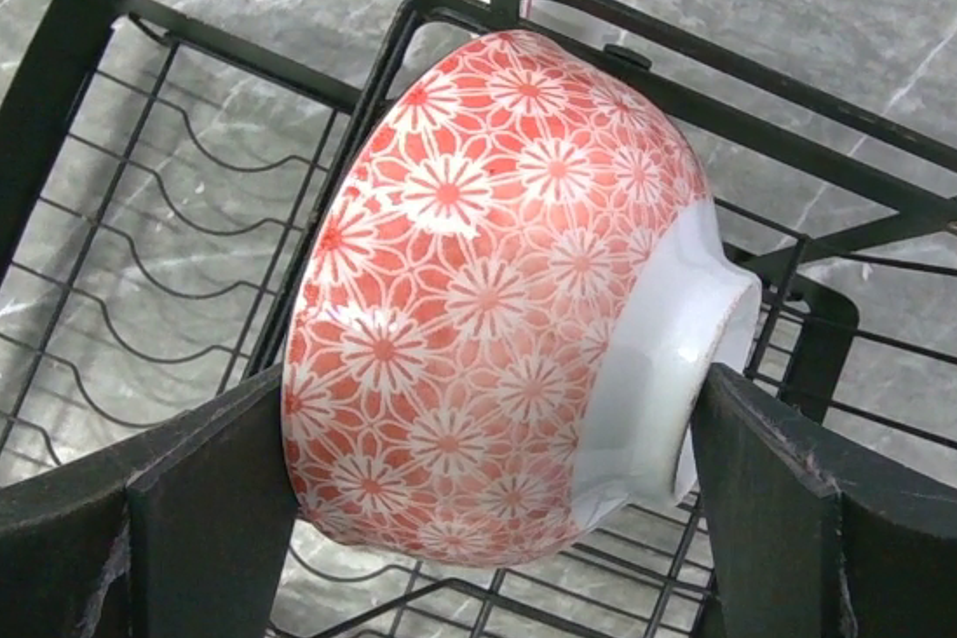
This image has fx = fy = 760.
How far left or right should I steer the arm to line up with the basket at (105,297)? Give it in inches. 8.8 inches left
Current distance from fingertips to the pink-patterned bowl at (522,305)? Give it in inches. approx. 1.6 inches
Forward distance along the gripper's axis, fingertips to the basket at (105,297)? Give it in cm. approx. 17.0 centimeters
